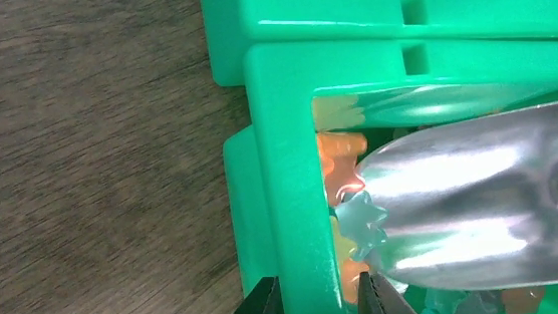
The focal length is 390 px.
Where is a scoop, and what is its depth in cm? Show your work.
Pixel: (519, 198)
Opposite edges: (495, 115), (512, 287)
Size in the image = sqrt((512 - 495)^2 + (287 - 115)^2) = 173 px
Actual size: about 5.8 cm
Distance = focal length * actual size / size in the image = 390 * 5.8 / 173 = 13.1 cm
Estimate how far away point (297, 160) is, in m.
0.081
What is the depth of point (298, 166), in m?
0.081
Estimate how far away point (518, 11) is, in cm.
10.0
